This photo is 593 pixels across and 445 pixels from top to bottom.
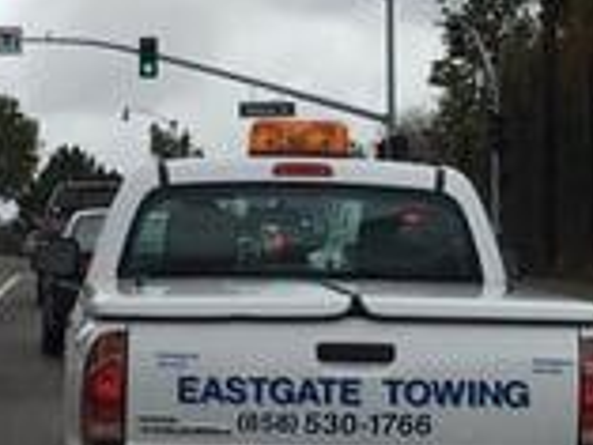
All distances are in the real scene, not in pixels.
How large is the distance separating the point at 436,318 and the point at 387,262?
1961 mm

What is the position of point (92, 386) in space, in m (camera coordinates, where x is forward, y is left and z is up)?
(7.81, 0.66, -0.53)

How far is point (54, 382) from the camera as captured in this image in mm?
18931

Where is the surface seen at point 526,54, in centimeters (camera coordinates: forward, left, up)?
(5411, -518, 378)

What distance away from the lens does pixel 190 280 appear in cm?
934

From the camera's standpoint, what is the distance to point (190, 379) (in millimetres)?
7738

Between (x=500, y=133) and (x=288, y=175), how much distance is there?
38039 mm

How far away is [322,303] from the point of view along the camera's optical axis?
7.83 m

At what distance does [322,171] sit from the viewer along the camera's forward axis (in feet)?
32.3

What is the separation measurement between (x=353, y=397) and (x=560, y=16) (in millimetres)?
39875

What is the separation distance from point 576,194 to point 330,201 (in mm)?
40682

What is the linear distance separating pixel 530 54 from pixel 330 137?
29117 mm

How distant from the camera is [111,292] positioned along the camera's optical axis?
28.2ft

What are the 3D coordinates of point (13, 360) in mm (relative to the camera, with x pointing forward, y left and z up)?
(21359, 2487, -1214)

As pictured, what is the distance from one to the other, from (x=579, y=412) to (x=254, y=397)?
1069mm

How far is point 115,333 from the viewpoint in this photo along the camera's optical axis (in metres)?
7.78

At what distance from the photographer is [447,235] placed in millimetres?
9874

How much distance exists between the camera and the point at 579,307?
7987mm
